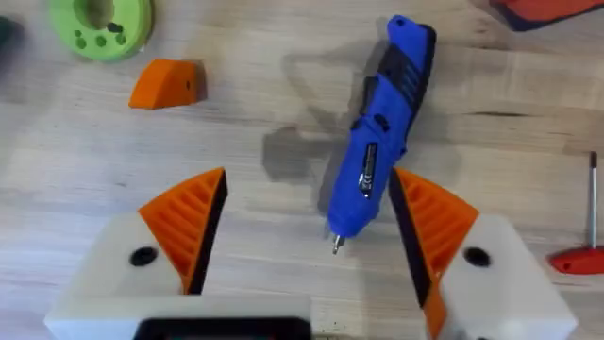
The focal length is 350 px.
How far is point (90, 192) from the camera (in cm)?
37.0
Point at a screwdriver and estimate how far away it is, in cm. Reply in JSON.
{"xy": [377, 161], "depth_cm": 30.5}
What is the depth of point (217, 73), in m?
0.335
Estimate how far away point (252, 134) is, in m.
0.347
